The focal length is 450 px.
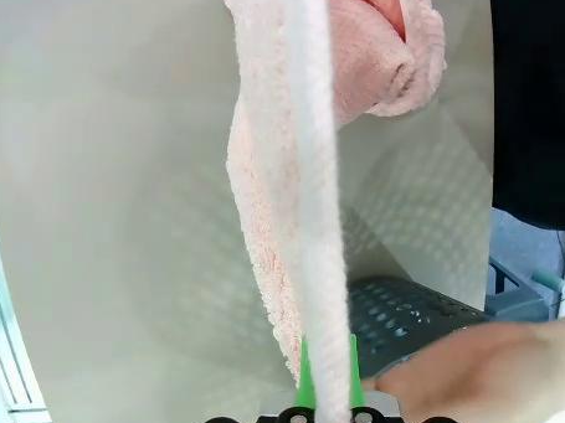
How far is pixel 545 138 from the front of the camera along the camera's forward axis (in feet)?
1.433

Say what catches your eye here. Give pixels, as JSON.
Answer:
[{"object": "towel", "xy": [287, 130]}]

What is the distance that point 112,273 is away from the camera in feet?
1.510

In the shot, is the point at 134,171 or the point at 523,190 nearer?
the point at 134,171

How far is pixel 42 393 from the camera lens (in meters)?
0.466

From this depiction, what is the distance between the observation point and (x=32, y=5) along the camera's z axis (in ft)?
1.266

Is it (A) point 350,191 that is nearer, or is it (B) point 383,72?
(B) point 383,72

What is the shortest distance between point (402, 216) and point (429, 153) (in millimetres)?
82

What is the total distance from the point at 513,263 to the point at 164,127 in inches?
64.74

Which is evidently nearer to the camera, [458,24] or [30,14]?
[30,14]

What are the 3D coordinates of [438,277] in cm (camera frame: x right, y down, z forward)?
(20.1, 8.3, 54.8)

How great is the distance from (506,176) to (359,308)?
261 mm

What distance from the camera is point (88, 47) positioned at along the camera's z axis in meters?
0.410

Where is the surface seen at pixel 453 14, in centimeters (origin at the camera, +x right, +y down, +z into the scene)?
(20.2, -24.3, 48.2)

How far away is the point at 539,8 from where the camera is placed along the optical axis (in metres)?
0.413

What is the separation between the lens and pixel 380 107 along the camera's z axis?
0.439 meters

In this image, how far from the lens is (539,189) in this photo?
1.520 ft

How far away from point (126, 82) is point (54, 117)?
0.273ft
